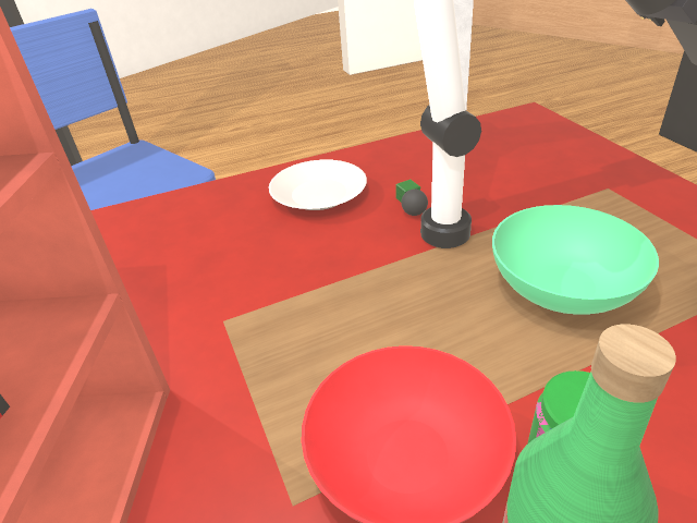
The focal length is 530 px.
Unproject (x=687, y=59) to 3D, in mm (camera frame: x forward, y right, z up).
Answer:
(2232, 1462, 871)

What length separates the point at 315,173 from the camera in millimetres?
976

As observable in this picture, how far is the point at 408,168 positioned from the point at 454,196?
260mm

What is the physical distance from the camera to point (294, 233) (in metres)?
0.844

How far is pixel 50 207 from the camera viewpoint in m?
0.446

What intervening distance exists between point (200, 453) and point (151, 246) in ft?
1.331

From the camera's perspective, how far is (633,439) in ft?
0.781

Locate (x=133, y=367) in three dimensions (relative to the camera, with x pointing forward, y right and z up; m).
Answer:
(0.570, -0.229, -0.113)

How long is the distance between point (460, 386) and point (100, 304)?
1.181 feet

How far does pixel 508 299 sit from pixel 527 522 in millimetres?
428

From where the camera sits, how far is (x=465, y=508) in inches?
17.72

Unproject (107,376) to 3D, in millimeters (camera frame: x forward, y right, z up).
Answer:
(578, -260, -124)

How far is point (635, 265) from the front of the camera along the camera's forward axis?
668 millimetres

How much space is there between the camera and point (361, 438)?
0.535 meters

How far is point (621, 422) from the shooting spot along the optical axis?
231mm

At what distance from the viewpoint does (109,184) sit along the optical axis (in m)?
1.490
